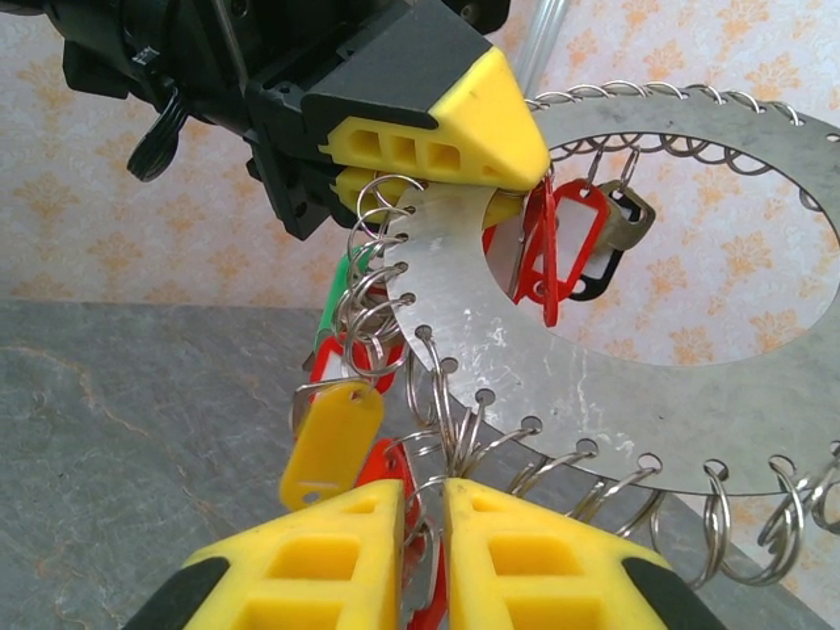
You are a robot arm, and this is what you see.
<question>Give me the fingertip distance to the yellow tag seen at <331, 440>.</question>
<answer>Distance is 6.4 centimeters.</answer>
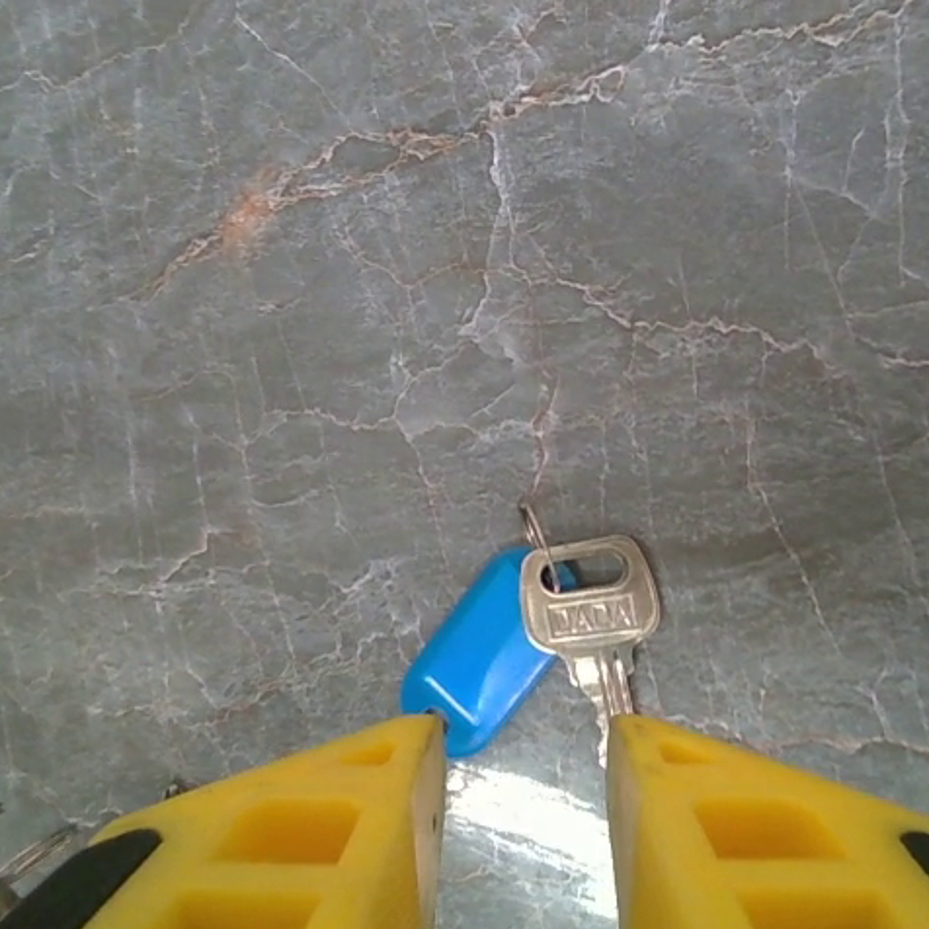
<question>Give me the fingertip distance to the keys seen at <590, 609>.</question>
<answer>Distance is 4.9 centimeters.</answer>
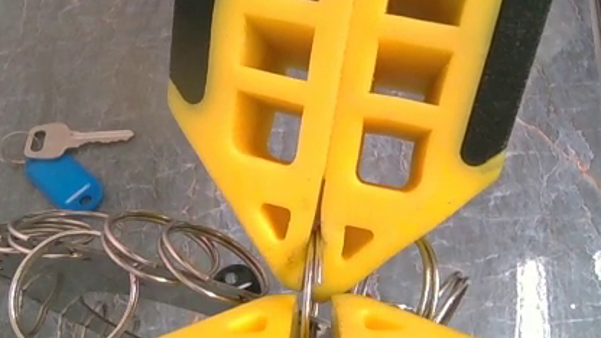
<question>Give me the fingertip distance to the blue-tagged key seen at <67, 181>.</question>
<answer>Distance is 21.9 centimeters.</answer>
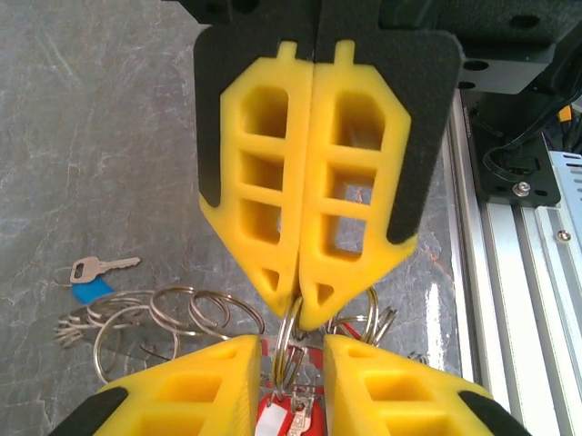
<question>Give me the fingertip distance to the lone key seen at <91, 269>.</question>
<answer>Distance is 25.1 centimeters.</answer>
